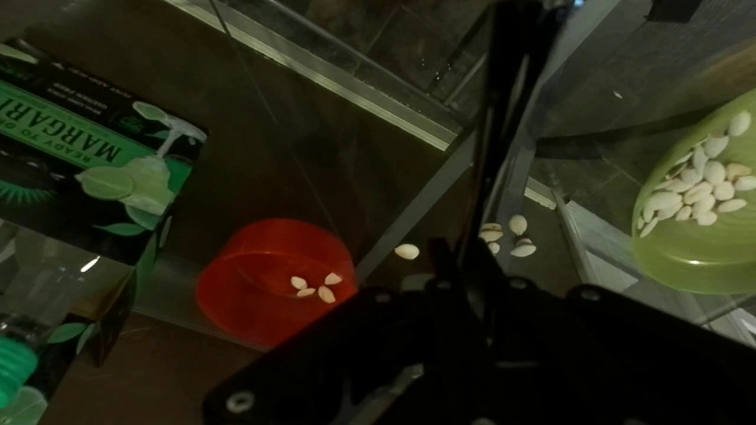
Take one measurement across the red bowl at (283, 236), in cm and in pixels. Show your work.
Real span: about 11.6 cm
Edges: (210, 320), (336, 236)
Span in the image = sqrt((336 - 210)^2 + (320 - 236)^2) = 151 px
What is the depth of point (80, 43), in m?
0.24
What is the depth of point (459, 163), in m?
0.30
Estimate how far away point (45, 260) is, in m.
0.18
